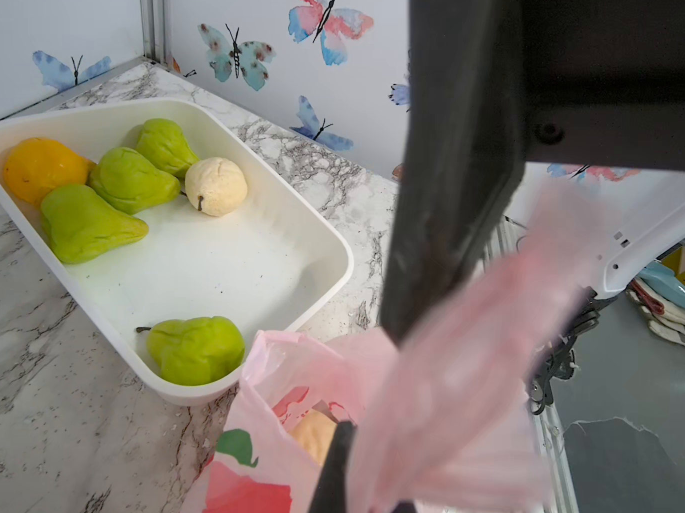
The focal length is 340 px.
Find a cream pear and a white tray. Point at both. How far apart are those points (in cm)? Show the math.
Cream pear: pixel (215, 187), depth ~ 40.8 cm
White tray: pixel (285, 228), depth ~ 45.5 cm
Gap across the image ~ 8.8 cm
Depth gap = 45.5 - 40.8 = 4.7 cm
Total distance = sqrt(gap across the image**2 + depth gap**2) = sqrt(8.8**2 + 4.7**2) = 10.0 cm
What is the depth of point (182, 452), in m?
0.289
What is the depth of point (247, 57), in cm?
66.2
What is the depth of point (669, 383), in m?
0.602
